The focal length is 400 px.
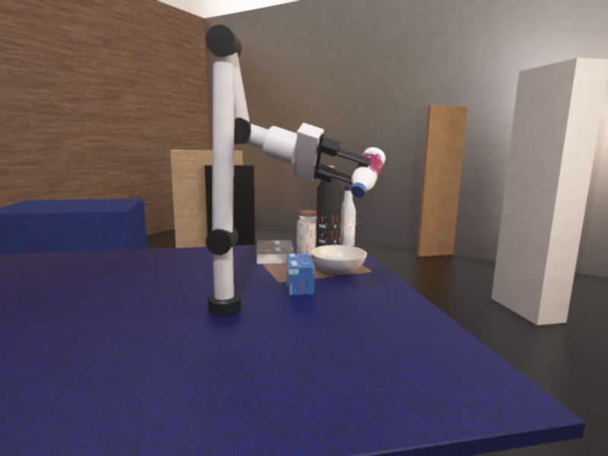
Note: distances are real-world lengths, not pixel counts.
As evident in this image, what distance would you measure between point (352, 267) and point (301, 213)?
389 millimetres

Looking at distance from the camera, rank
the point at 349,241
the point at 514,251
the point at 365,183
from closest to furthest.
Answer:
the point at 365,183
the point at 349,241
the point at 514,251

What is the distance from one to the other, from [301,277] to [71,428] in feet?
1.941

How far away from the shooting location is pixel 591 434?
1.482 m

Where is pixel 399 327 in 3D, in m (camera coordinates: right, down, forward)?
(0.209, 0.217, 0.868)

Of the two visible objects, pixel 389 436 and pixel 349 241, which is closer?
pixel 389 436

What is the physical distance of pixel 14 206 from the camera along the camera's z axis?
2407 millimetres

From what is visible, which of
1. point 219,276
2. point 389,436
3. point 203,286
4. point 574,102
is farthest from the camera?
point 574,102

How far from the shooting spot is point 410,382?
26.28 inches

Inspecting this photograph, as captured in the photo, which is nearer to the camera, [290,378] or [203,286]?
[290,378]

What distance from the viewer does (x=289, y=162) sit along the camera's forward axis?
0.872 m

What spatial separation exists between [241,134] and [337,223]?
59.7cm

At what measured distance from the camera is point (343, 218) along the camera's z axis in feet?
4.947

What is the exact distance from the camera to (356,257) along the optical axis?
1.265 meters

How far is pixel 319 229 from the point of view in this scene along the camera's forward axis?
139.1 centimetres

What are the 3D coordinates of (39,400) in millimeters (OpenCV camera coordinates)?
(-406, 265, 609)

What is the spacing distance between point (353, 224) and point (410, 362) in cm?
83.0

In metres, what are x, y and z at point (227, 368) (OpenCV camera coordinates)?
(-0.135, 0.248, 0.703)

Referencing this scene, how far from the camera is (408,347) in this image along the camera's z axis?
0.781 metres

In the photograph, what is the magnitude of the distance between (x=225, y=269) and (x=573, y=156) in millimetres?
2133

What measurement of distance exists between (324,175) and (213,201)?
0.826 ft

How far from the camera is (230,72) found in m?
0.815
